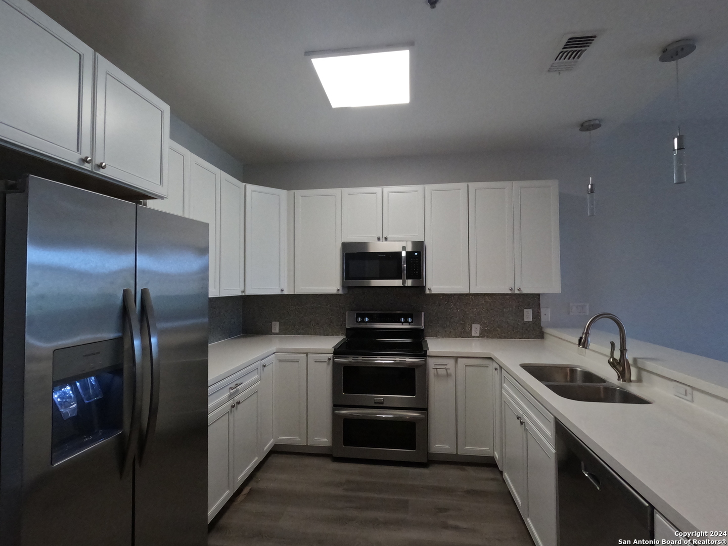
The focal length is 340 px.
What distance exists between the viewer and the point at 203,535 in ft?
5.19

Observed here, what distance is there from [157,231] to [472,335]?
270 cm

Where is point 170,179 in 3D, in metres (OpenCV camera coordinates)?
(-1.10, -0.53, 1.91)

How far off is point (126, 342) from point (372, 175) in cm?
267

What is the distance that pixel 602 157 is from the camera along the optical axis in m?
3.03

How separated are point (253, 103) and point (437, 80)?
1225mm

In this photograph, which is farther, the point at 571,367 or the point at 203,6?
the point at 571,367

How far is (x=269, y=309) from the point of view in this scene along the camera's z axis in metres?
3.43

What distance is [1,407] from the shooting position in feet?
2.81

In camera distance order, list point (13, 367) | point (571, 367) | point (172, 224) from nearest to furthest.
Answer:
point (13, 367), point (172, 224), point (571, 367)

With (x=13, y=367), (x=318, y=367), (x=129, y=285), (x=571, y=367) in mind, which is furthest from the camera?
(x=318, y=367)

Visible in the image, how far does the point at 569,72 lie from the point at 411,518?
2.78 m

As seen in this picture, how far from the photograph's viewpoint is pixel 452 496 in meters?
2.22

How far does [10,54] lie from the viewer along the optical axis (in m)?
1.00

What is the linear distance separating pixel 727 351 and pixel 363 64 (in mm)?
3597

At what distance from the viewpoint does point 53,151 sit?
44.5 inches

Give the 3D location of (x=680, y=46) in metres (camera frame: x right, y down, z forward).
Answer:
(1.62, -1.16, 1.73)

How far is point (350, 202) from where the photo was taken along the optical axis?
3045 millimetres

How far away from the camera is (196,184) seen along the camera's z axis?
86.2 inches

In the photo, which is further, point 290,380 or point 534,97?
point 290,380

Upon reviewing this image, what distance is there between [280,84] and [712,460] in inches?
100

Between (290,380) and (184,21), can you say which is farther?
(290,380)

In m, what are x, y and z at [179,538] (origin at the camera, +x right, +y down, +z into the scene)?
(-0.77, 1.10, 1.40)
